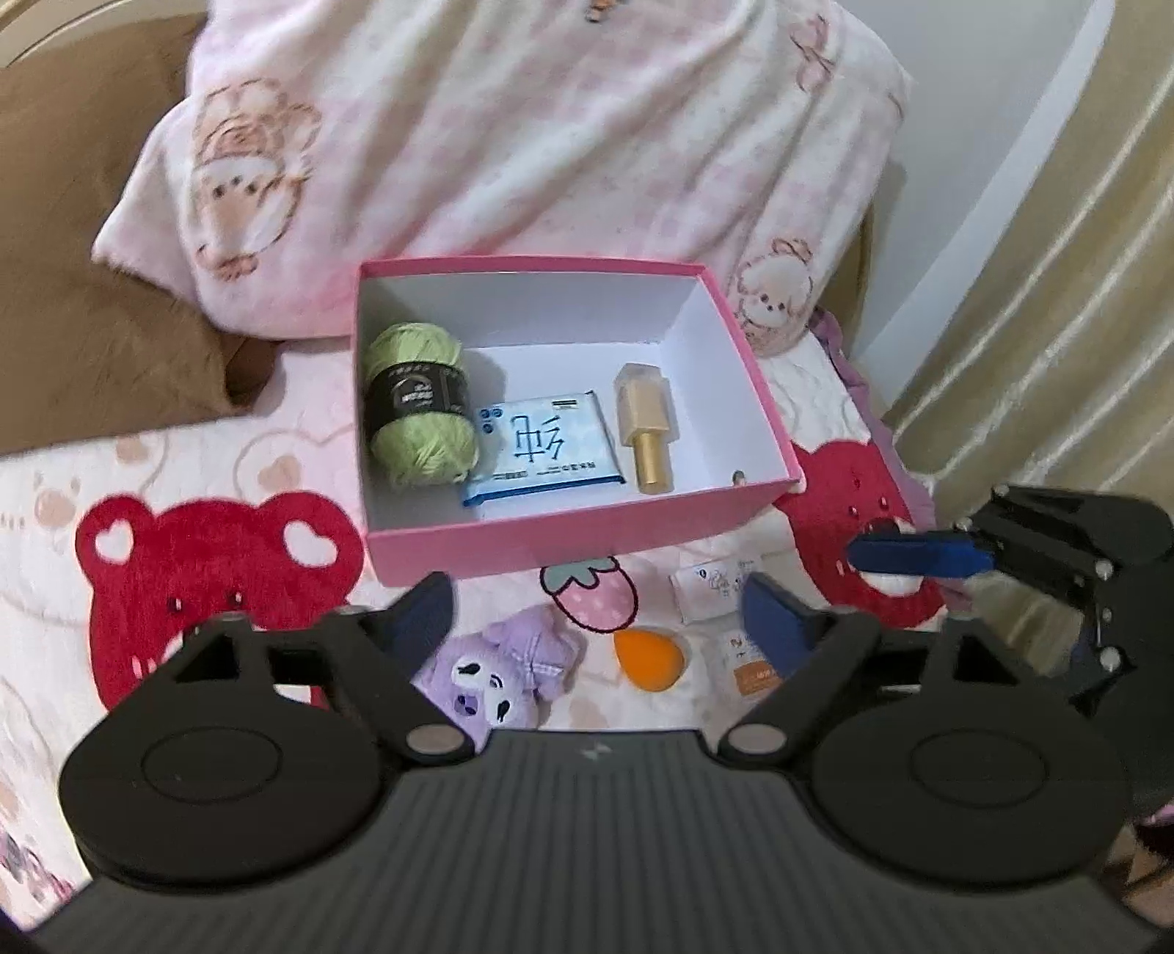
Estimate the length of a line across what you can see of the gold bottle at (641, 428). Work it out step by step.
Actual span ~ 4.3 cm
Endpoints: (619, 430), (671, 426)
Apparent span = sqrt((671 - 619)**2 + (430 - 426)**2) = 52 px
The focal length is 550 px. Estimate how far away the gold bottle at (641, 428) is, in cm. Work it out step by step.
Distance = focal length * actual span / apparent span = 550 * 4.3 / 52 = 45.5 cm
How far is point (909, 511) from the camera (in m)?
0.51
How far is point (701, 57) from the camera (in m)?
0.33
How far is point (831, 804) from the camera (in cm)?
4.6
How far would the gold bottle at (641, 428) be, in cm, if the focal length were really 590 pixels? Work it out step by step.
Distance = focal length * actual span / apparent span = 590 * 4.3 / 52 = 48.8 cm
